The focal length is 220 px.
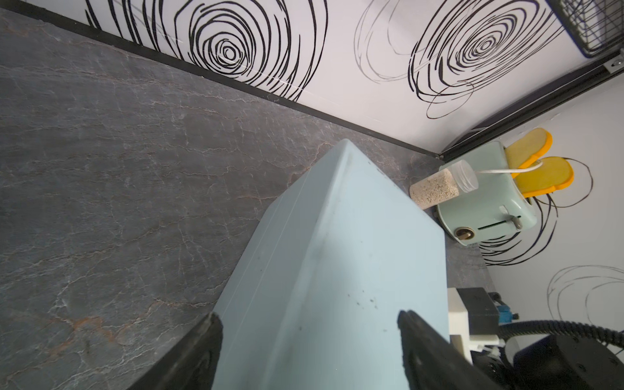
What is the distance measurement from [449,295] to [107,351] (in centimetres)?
30.6

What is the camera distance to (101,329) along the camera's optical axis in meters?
0.177

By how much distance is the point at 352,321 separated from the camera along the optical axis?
0.116 metres

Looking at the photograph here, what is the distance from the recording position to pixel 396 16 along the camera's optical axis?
14.27 inches

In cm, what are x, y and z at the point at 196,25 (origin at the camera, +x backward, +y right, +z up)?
(-30.6, -15.9, 22.5)

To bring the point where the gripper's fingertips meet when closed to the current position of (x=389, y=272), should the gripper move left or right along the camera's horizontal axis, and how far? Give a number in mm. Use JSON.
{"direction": "right", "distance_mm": 53}

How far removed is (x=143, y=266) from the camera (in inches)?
8.10

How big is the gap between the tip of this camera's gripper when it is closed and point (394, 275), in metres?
0.077

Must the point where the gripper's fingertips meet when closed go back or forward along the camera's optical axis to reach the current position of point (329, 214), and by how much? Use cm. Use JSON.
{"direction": "forward", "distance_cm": 4.0}

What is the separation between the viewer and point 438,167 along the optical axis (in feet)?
2.290

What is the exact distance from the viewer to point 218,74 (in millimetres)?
363

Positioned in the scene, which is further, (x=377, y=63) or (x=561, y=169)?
(x=561, y=169)

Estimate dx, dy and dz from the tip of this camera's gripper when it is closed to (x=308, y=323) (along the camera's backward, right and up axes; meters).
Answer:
(-0.007, -0.001, -0.005)

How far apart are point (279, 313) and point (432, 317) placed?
0.379ft

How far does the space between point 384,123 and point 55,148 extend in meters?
0.602

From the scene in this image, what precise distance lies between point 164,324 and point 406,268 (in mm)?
216

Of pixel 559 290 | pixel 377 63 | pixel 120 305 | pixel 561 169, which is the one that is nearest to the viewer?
pixel 120 305

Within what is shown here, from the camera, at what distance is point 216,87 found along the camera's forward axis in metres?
0.327

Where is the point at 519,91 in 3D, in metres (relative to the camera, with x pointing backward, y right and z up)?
(-0.605, 0.582, 0.275)

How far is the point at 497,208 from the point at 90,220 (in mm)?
646

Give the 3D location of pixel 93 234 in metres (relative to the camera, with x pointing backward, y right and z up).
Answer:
(-0.195, -0.193, -0.031)

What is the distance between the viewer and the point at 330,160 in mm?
178

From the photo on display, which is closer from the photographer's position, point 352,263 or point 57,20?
point 352,263

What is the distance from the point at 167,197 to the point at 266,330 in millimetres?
197

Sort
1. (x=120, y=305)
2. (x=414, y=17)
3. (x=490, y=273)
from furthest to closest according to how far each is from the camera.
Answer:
(x=490, y=273) > (x=414, y=17) > (x=120, y=305)

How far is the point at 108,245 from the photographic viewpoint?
0.648ft

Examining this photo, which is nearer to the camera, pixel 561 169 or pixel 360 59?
pixel 360 59
